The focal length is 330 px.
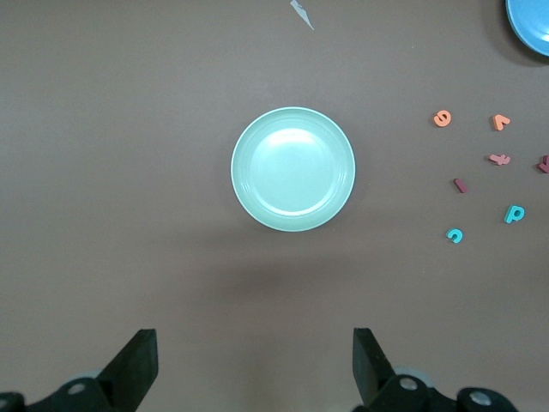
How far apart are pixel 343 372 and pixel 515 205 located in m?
0.42

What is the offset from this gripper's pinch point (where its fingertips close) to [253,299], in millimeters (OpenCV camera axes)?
(-31, 97, 422)

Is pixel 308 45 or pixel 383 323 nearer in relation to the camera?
pixel 308 45

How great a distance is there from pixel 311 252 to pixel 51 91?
49.9cm

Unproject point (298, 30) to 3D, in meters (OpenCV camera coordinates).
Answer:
(0.034, -0.281, 0.517)

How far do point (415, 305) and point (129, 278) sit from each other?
508 millimetres

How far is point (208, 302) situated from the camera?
0.59 m

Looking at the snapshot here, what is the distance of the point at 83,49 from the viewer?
1.701 ft

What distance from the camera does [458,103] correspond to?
538 mm

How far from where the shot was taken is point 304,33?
51.8 cm

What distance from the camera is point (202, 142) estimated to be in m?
0.54

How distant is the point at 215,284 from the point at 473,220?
459 mm

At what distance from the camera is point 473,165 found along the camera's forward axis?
0.55 m

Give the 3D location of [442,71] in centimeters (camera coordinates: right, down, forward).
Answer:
(26.5, -22.2, 53.0)

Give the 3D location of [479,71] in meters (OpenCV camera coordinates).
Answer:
(0.325, -0.222, 0.531)

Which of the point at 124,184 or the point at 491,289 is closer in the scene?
the point at 124,184

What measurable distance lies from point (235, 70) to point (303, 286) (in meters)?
0.38

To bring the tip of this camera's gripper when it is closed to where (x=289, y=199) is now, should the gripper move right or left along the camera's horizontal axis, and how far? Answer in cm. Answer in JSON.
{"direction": "right", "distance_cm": 3.1}

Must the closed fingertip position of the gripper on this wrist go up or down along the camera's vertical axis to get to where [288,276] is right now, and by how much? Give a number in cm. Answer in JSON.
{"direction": "down", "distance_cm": 5.5}

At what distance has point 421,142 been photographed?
0.55 meters

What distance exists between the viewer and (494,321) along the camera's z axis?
59.9 cm

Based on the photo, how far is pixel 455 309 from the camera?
59.4 cm

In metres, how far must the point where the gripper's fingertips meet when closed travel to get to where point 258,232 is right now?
0.41

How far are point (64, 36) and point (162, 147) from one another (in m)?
0.22

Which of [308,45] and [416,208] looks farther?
[416,208]
